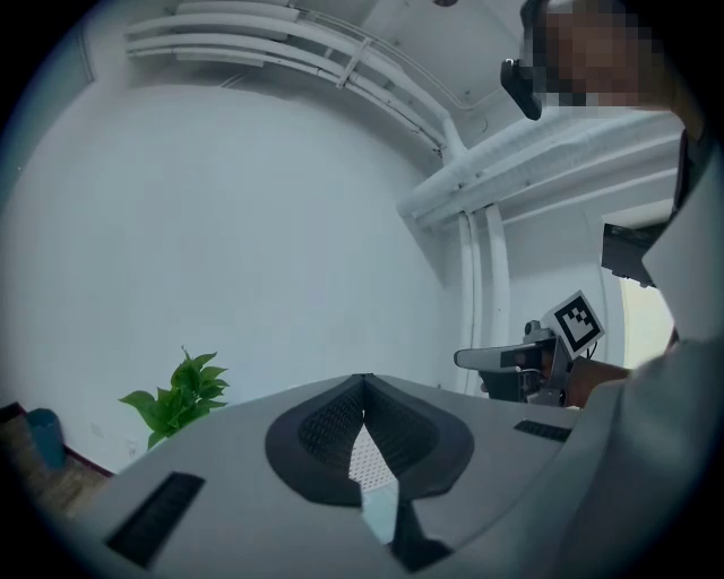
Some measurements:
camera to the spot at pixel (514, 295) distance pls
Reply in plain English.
Maybe 0.821 meters.
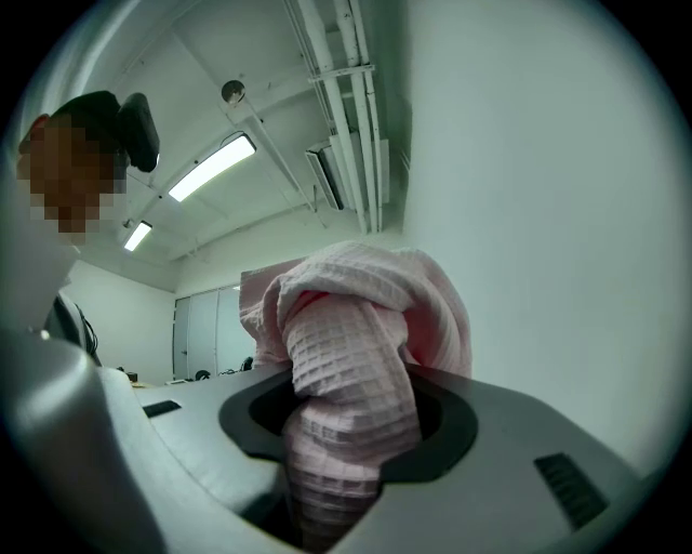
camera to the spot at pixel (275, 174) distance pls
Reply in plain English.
Maybe 2.047 meters.
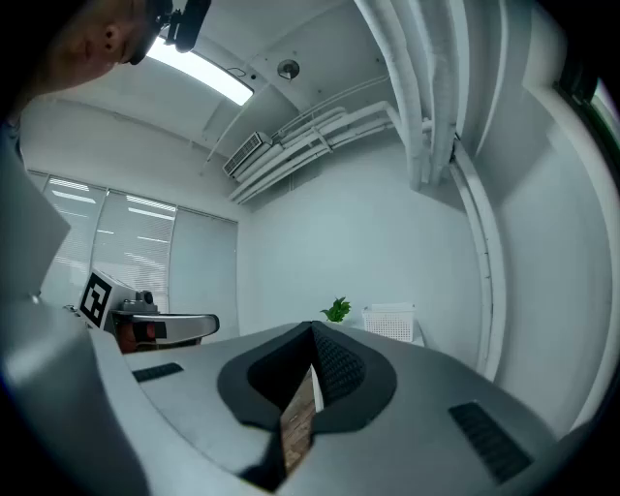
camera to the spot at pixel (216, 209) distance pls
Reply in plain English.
Maybe 2.313 meters.
